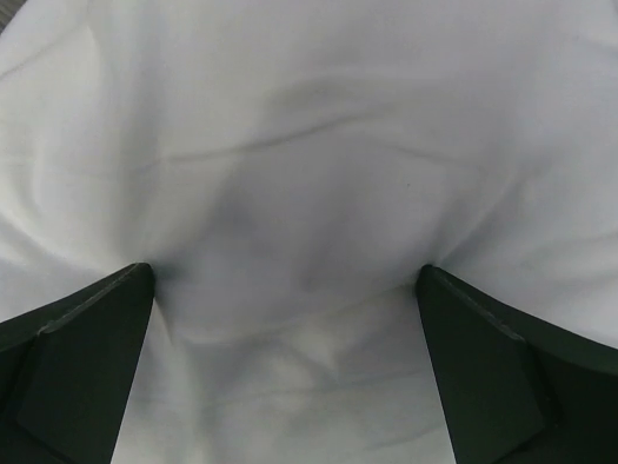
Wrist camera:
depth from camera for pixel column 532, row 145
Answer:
Its depth is about 12.4 centimetres.
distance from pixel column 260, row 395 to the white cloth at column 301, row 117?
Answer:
Roughly 8.4 centimetres in a straight line.
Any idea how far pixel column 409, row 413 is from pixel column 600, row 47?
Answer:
My estimate is 11.4 centimetres.
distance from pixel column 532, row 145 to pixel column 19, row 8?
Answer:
Roughly 15.8 centimetres in a straight line.
